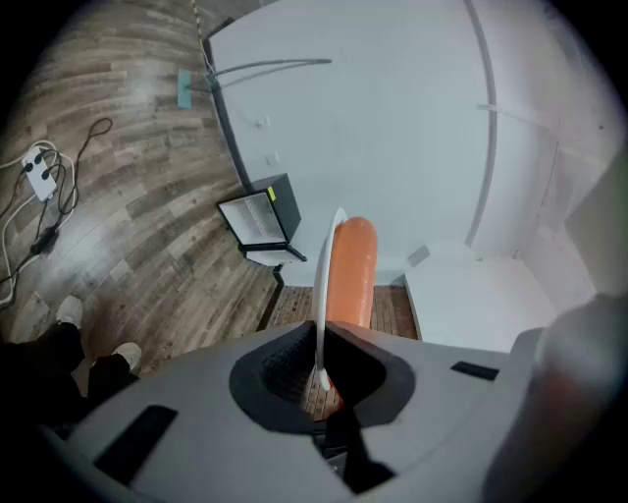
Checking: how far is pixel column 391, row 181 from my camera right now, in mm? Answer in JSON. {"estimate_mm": 959}
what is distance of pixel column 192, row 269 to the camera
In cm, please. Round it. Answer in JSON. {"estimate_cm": 77}
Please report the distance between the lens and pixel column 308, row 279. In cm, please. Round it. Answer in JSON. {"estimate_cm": 158}
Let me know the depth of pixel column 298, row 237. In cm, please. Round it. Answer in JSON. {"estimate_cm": 144}
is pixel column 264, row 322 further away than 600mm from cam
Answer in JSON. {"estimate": true}
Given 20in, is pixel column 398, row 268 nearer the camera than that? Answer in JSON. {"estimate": false}
